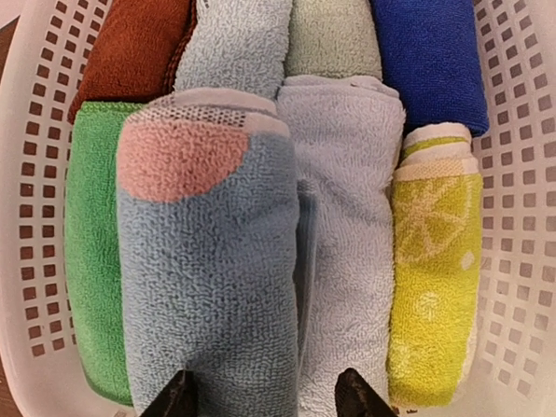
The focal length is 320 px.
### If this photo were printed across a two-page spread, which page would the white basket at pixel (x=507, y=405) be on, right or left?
Right.

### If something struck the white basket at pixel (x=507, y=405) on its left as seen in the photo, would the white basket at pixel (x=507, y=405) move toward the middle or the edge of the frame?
The edge.

